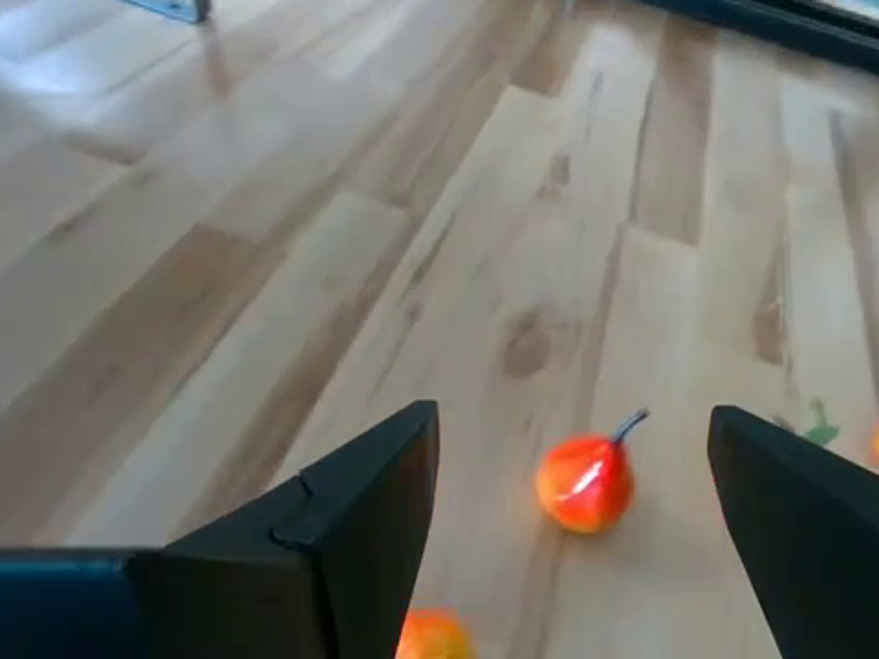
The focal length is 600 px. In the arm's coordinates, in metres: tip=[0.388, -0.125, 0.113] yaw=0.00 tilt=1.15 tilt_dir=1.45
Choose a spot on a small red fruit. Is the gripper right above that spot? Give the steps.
Small red fruit: pixel (585, 484)
Where the gripper would land: (473, 619)
Gap right in the picture ≈ 0.028 m
Gap up in the picture ≈ 0.034 m
Picture right, in the arm's axes = (cos(yaw), sin(yaw)) = (cos(0.00), sin(0.00)) = (1.000, 0.000)
Picture up, in the arm's axes = (-sin(yaw), cos(yaw)) = (0.000, 1.000)
Move = gap right × picture right + gap up × picture up = 0.028 × (1.000, 0.000) + 0.034 × (0.000, 1.000) = (0.028, 0.034) m
Goal = tip + move = (0.388, -0.125) + (0.028, 0.034) = (0.416, -0.091) m
Length of the move = √(0.028² + 0.034²) = 0.044 m
Lined up (within 0.02 m)? 0.044 ≥ 0.02, so no
